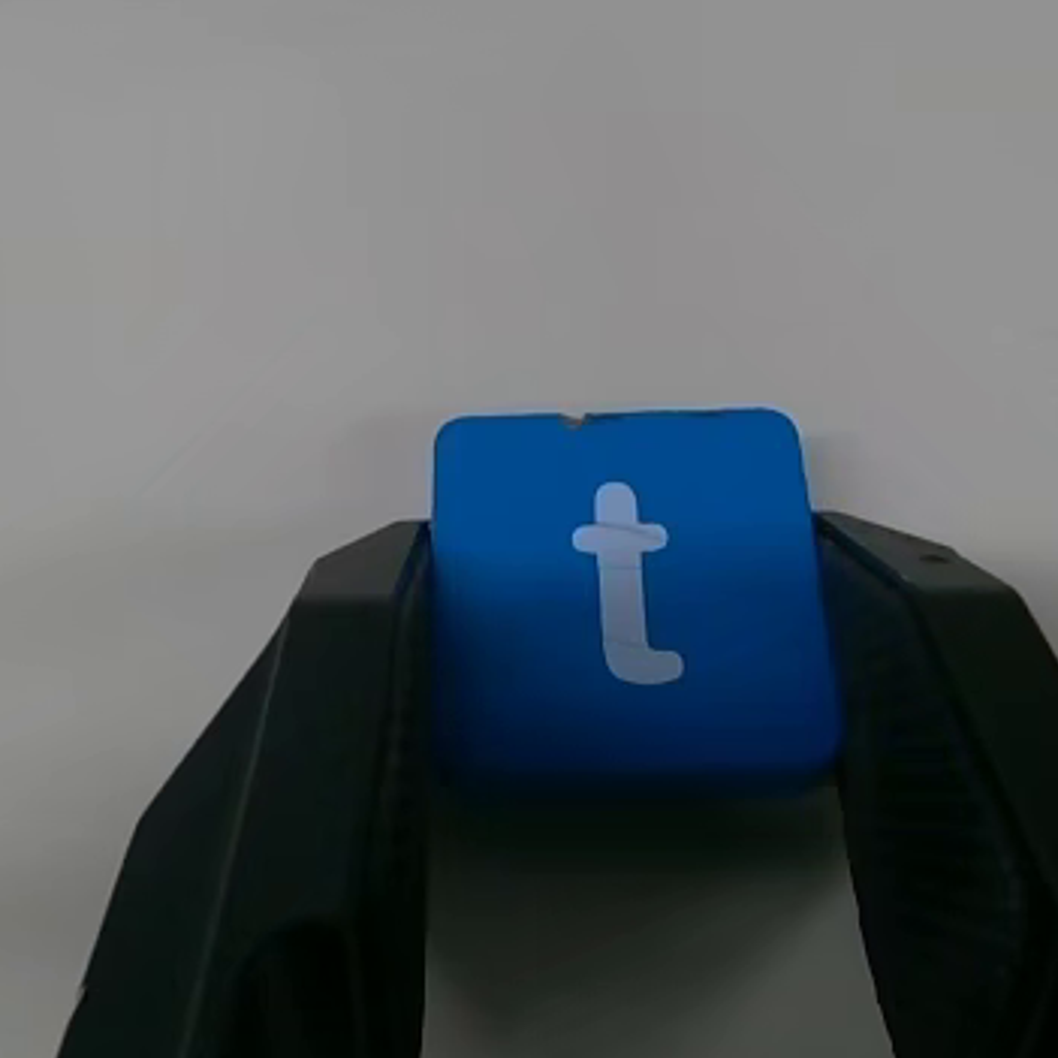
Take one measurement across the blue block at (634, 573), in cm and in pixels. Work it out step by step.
Physical size: about 2.9 cm
Opposite edges: (632, 415), (638, 789)
Size in the image = sqrt((638 - 632)^2 + (789 - 415)^2) = 374 px
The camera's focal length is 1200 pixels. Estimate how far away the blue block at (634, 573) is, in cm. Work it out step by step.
Depth = focal length * physical size / size in the image = 1200 * 2.9 / 374 = 9.3 cm
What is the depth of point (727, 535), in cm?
9.2
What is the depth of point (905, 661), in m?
0.07
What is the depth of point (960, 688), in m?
0.07
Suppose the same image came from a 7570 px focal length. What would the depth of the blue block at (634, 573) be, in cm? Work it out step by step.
Depth = focal length * physical size / size in the image = 7570 * 2.9 / 374 = 58.7 cm
